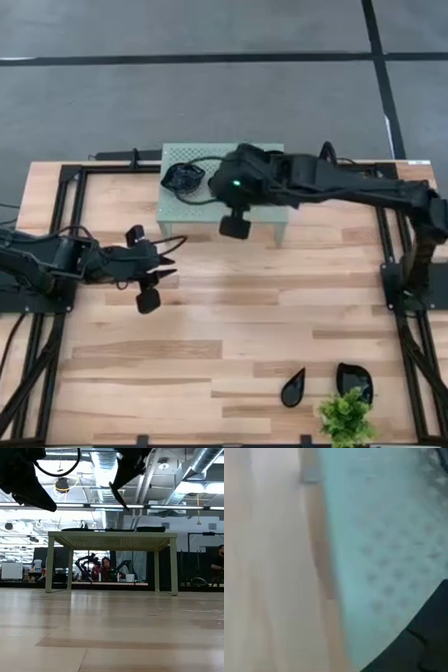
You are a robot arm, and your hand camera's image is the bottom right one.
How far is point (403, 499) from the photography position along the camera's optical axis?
0.22 metres

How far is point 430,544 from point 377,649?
0.07 meters

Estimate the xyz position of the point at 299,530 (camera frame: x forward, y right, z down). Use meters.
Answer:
(0.368, -0.031, -0.026)

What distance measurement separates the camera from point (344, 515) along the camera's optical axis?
21.7 cm

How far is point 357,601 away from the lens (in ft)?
0.68

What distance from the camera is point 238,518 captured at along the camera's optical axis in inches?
14.32

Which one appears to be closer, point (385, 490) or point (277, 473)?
point (385, 490)

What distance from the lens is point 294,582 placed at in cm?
35.7

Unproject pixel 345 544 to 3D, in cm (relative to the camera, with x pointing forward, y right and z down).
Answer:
(21.3, 0.6, -0.8)

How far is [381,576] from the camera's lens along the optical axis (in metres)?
0.21

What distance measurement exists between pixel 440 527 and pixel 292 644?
178 millimetres

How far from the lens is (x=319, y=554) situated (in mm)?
365

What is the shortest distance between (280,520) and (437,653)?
12.36 inches

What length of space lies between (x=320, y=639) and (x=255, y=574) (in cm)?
7.8

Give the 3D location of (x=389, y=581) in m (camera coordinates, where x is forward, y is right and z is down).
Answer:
(0.211, 0.029, 0.012)

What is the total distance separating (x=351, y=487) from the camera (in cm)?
22.0

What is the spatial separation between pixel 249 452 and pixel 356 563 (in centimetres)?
21.4

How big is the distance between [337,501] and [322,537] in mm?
152

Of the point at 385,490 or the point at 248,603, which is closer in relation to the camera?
the point at 385,490

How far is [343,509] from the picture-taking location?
21.7 centimetres

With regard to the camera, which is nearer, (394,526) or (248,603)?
(394,526)
